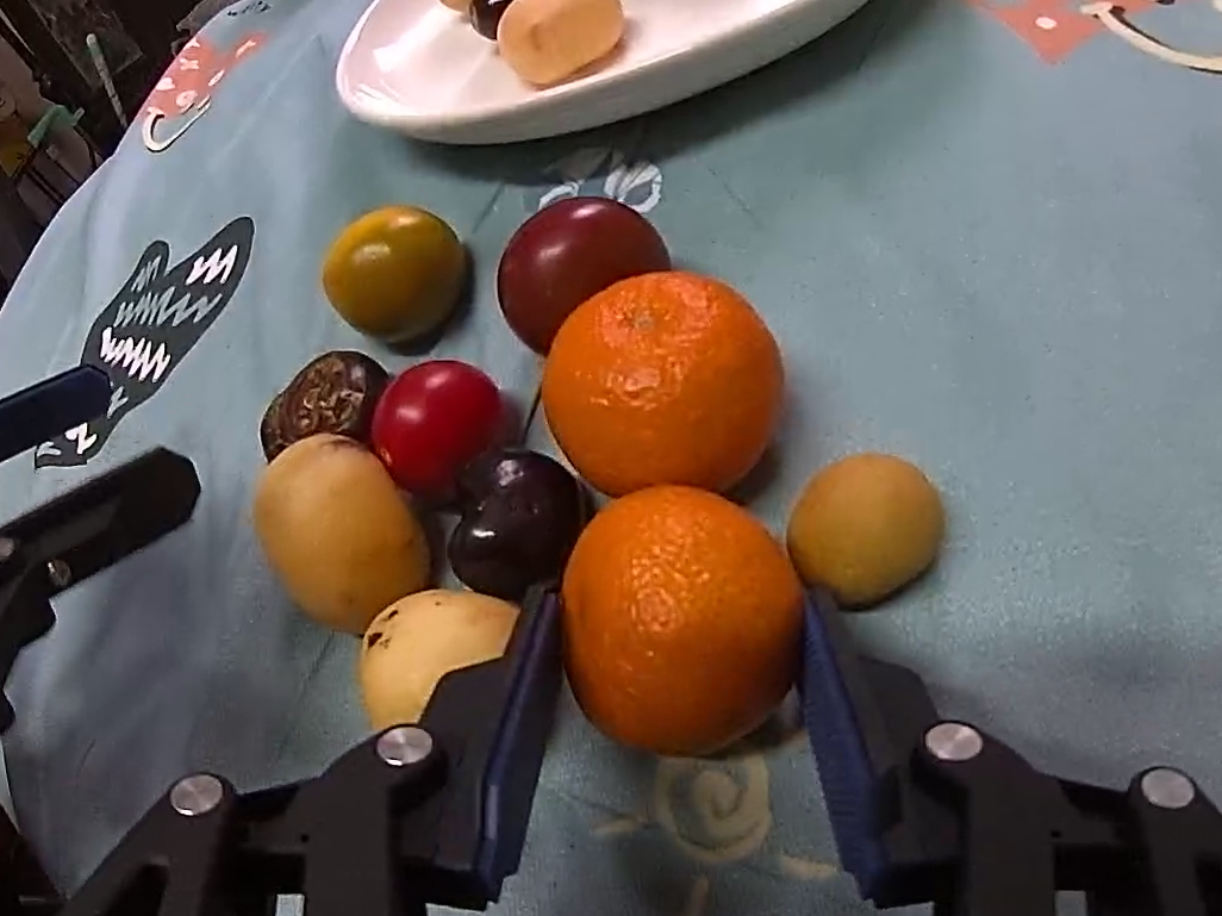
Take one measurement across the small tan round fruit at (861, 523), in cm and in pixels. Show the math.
Physical size ≈ 2.5 cm
Edges: (824, 467), (903, 585)
Size in the image = √((903 - 824)² + (585 - 467)²) = 142 px
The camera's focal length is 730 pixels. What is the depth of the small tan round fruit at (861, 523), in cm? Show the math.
Depth = focal length × physical size / size in the image = 730 × 2.5 / 142 = 12.9 cm
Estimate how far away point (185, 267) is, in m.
0.289
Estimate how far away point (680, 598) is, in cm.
10.3
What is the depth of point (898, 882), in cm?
6.4
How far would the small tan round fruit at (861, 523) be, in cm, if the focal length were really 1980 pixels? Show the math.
Depth = focal length × physical size / size in the image = 1980 × 2.5 / 142 = 34.9 cm
